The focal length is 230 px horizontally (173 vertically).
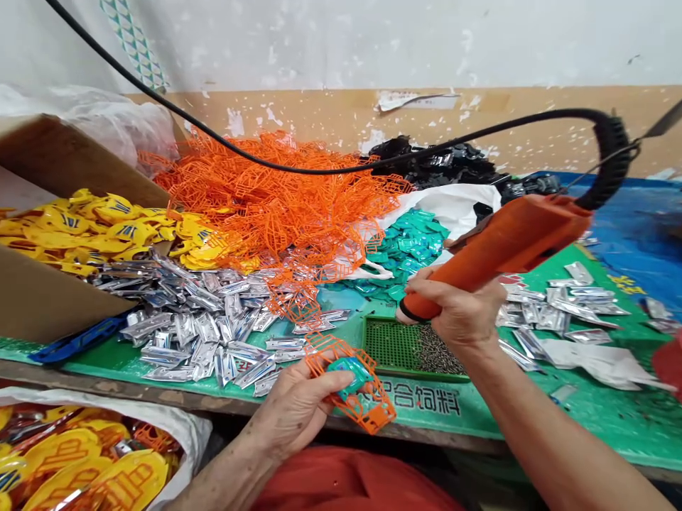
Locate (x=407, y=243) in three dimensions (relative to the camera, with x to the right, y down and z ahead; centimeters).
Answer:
(13.4, -3.0, 45.7)

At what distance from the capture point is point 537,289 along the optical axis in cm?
41.4

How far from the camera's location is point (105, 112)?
0.43 meters

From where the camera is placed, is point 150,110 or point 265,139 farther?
point 265,139

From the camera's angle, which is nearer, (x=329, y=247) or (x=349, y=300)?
(x=349, y=300)

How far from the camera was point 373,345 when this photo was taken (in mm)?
309

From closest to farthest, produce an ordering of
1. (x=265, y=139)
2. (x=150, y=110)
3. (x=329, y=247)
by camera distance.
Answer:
1. (x=329, y=247)
2. (x=150, y=110)
3. (x=265, y=139)

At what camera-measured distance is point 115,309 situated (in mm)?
316

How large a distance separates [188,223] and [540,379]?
2.227ft

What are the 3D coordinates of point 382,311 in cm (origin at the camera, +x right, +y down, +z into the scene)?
(6.9, 12.4, 36.9)

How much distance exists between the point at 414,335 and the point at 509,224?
24.4 centimetres

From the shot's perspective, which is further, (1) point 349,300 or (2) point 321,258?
(2) point 321,258

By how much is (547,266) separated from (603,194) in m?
0.44

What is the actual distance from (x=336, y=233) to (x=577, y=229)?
0.31m

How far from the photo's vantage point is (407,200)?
508 millimetres

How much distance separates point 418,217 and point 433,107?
1.507 ft

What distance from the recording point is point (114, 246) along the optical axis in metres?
0.39

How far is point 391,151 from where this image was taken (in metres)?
0.66

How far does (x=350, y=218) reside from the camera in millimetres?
455

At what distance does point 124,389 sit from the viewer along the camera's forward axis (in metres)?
0.26

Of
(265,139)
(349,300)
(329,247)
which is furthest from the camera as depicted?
(265,139)

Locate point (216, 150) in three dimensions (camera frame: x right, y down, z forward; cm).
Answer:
(-31.6, -35.4, 57.2)

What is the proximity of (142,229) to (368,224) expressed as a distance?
1.405 ft
